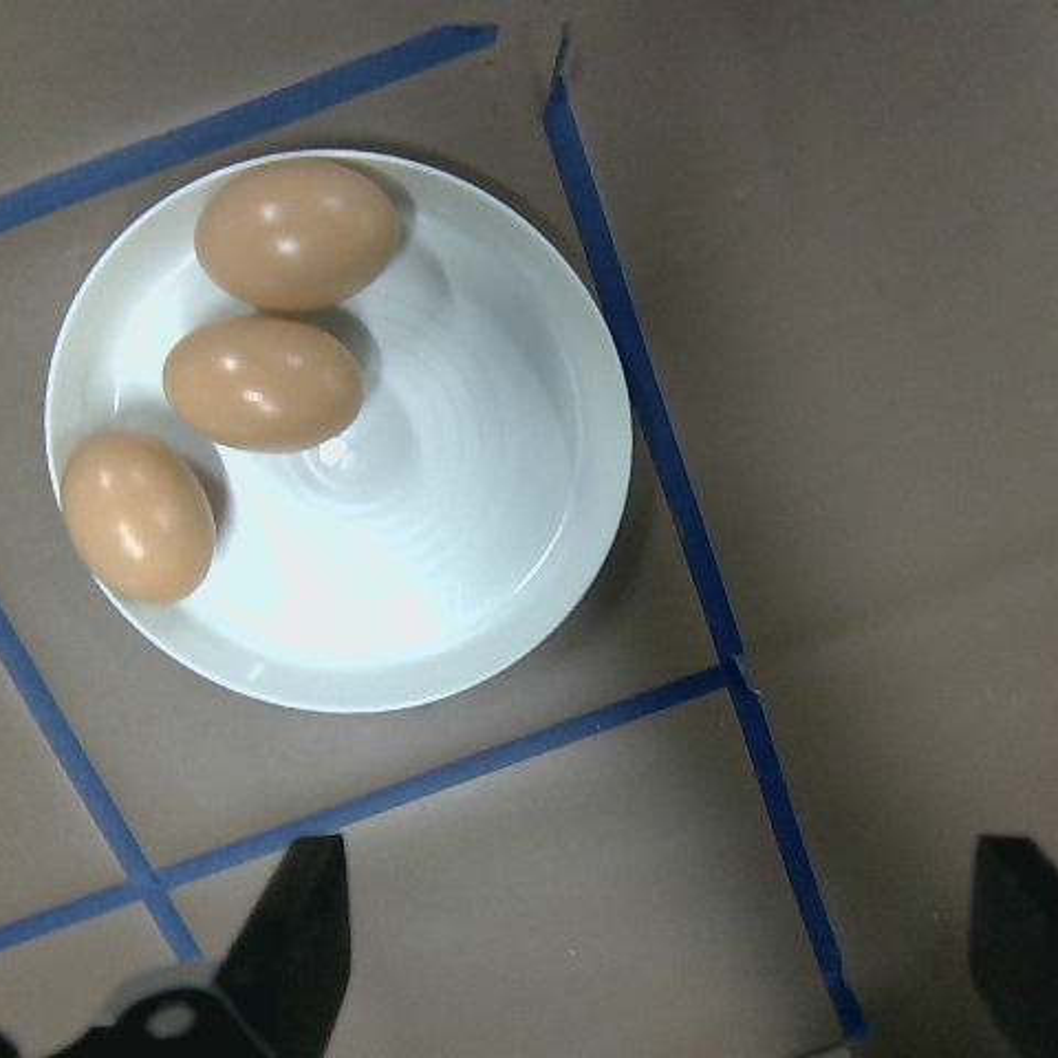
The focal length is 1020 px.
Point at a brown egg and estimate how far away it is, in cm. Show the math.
Position in the image: (294, 232)
Endpoints: (195, 234), (397, 234)
Size in the image = 397 − 195 = 202 px
Real size ≈ 5.9 cm
Distance = focal length × real size / size in the image = 1020 × 5.9 / 202 = 29.8 cm
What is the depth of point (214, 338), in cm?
30.1
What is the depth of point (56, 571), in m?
0.347
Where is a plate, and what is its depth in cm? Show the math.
Position in the image: (402, 556)
Endpoints: (214, 172), (466, 687)
Size in the image = √((466 − 214)² + (687 − 172)²) = 573 px
Real size ≈ 18.6 cm
Distance = focal length × real size / size in the image = 1020 × 18.6 / 573 = 33.1 cm
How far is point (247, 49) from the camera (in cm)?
30.2
